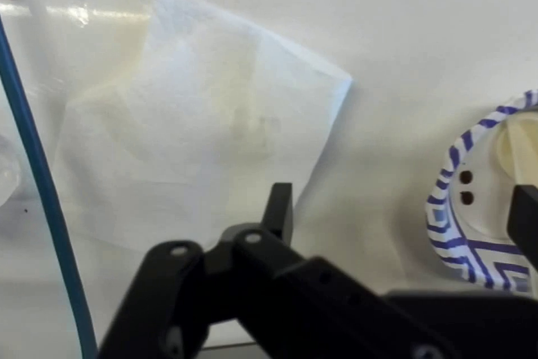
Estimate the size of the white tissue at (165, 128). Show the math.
Real span ≈ 14.9 cm
Edges: (84, 91), (302, 190)
Span in the image = √((302 − 84)² + (190 − 91)²) = 239 px
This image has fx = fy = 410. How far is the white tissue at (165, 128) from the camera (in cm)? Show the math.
Distance from the camera = focal length × real span ÷ span in the image = 410 × 14.9 ÷ 239 = 25.6 cm
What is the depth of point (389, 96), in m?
0.261
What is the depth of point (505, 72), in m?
0.257
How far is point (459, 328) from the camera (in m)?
0.085
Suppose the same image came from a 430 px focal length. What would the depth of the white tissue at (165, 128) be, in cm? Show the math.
Distance from the camera = focal length × real span ÷ span in the image = 430 × 14.9 ÷ 239 = 26.8 cm
